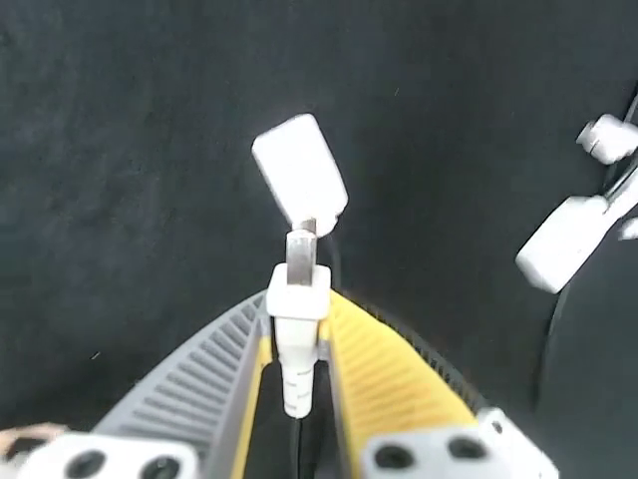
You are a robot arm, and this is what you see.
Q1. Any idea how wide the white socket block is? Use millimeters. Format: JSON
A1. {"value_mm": 36}

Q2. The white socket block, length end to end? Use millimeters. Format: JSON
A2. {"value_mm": 61}

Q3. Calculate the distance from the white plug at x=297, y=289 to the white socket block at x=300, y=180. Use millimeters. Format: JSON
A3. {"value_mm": 116}

